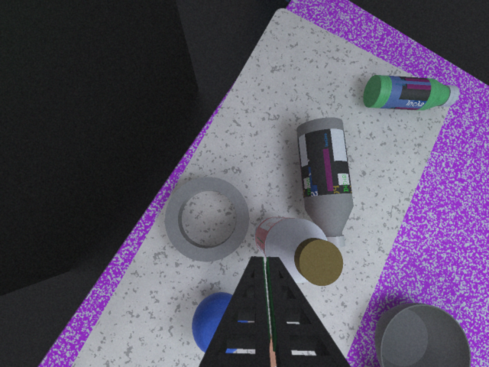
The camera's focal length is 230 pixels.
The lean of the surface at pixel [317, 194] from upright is 45°.
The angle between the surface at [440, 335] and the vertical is 30°.
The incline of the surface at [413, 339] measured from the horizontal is 0°.
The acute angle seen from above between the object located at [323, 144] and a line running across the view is 86°.
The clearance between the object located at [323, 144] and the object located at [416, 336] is 0.099m.
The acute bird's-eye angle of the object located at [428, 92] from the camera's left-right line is 2°.
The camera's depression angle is 82°.
